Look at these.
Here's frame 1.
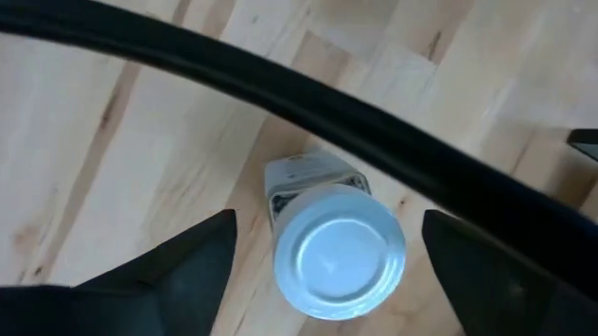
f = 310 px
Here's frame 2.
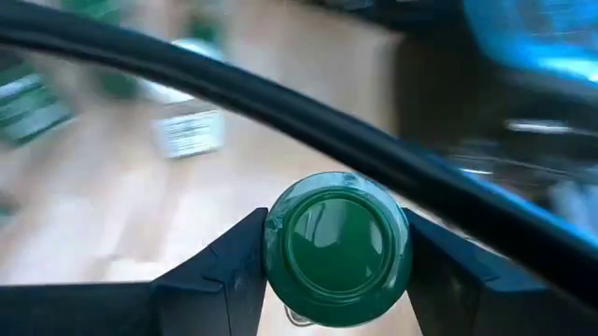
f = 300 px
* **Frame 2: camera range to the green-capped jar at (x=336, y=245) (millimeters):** 80
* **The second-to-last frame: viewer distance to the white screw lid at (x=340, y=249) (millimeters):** 97
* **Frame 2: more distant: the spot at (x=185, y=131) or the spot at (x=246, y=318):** spot at (x=185, y=131)
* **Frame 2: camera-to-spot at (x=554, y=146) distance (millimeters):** 300
